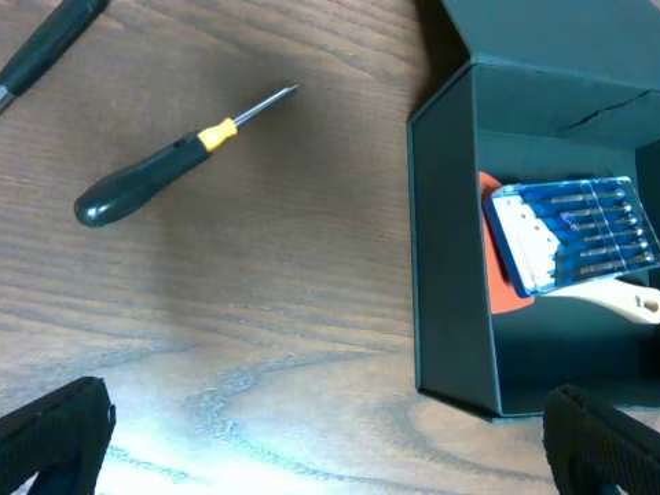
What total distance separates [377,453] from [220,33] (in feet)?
0.92

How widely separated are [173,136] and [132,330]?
0.12 metres

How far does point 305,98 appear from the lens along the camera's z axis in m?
0.29

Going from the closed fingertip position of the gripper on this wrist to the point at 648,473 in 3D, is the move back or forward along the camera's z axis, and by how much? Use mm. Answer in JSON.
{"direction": "back", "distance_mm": 30}

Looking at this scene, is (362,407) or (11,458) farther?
(362,407)

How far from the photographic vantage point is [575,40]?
267 mm

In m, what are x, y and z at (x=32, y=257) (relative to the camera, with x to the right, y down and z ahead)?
(-0.160, 0.006, 0.239)

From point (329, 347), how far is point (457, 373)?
0.252 feet

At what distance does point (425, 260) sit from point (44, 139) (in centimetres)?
23.1

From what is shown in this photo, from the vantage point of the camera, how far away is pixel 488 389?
0.21 m

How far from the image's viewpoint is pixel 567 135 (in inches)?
12.92

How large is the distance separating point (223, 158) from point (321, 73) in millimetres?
89

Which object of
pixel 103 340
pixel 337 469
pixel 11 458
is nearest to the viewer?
pixel 11 458

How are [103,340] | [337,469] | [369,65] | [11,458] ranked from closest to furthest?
1. [11,458]
2. [103,340]
3. [337,469]
4. [369,65]

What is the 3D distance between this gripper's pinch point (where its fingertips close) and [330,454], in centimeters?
19.1

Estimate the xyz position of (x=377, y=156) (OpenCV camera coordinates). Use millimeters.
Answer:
(32, -61, 299)

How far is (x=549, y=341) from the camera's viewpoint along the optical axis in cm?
30.9

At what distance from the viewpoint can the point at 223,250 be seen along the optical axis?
10.43 inches

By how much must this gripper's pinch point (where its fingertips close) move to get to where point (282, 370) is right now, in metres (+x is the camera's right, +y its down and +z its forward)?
(-0.027, 0.039, 0.169)

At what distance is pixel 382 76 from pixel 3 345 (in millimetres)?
279

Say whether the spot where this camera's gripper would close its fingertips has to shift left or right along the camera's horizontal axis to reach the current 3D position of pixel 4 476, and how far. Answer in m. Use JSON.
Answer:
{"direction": "left", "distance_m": 0.048}

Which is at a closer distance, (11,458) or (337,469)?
(11,458)

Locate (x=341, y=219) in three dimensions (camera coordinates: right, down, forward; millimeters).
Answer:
(7, -18, 286)

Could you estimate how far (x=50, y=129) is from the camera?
0.821 ft

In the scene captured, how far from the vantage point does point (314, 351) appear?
0.27m

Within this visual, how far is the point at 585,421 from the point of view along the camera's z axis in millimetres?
81
